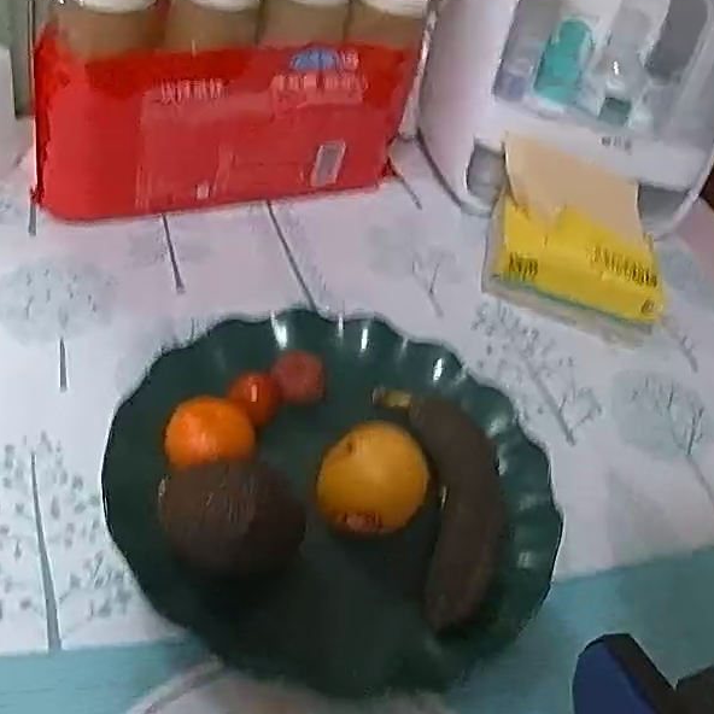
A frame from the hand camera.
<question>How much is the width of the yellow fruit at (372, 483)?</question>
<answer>Close to 5.6 cm.</answer>
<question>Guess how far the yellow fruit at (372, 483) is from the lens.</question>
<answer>About 35.1 cm from the camera.</answer>
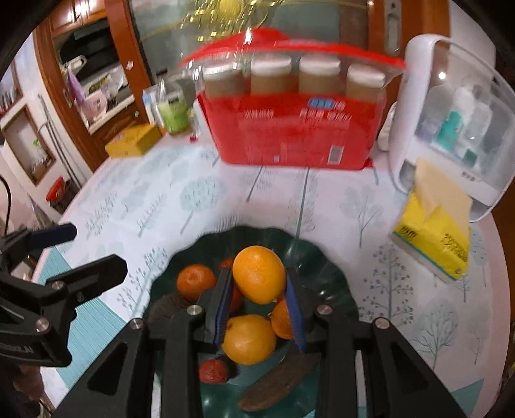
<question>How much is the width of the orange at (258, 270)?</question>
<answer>Close to 3.0 cm.</answer>
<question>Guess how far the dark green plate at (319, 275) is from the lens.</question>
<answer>About 21.0 cm from the camera.</answer>
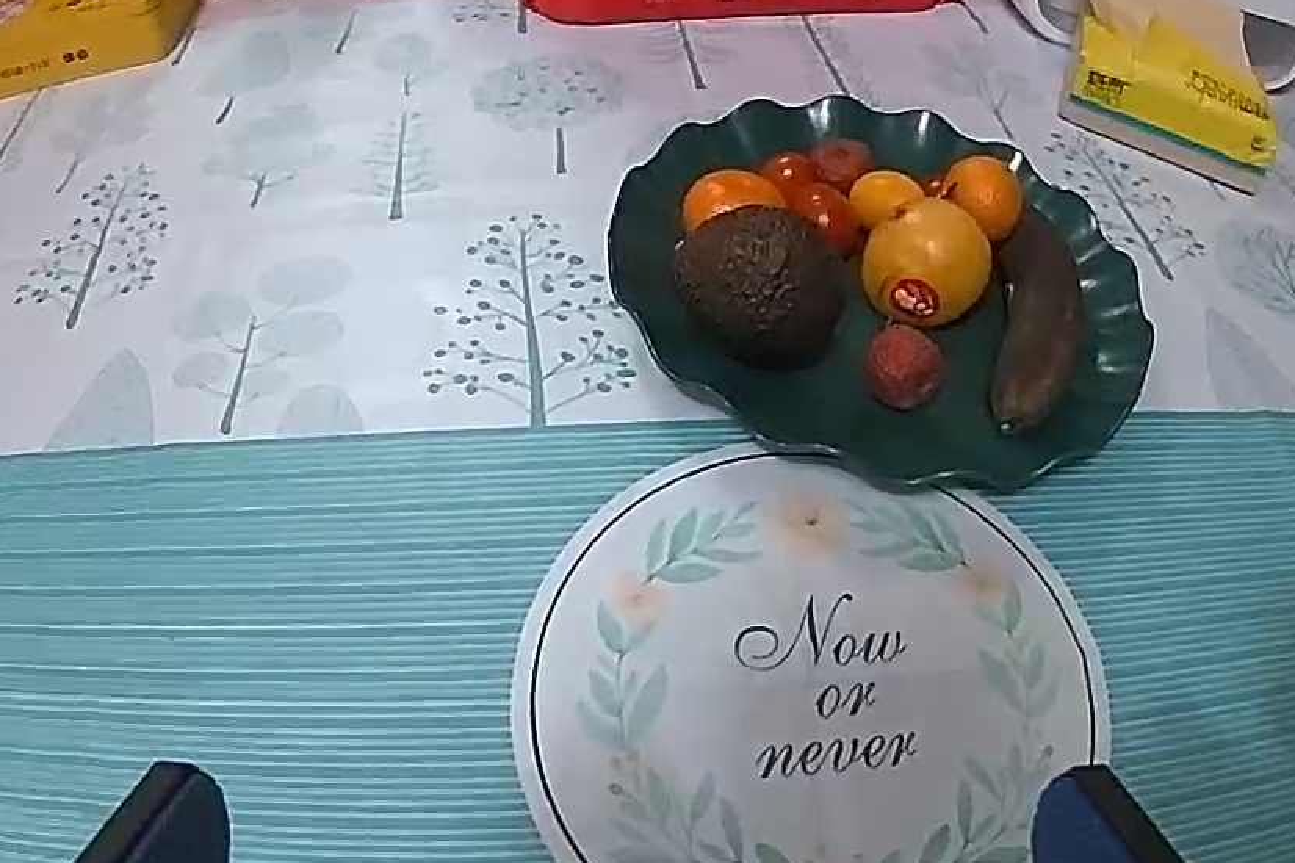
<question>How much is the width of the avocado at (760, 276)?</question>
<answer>Close to 6.7 cm.</answer>
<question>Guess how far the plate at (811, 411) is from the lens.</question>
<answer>About 36.7 cm from the camera.</answer>
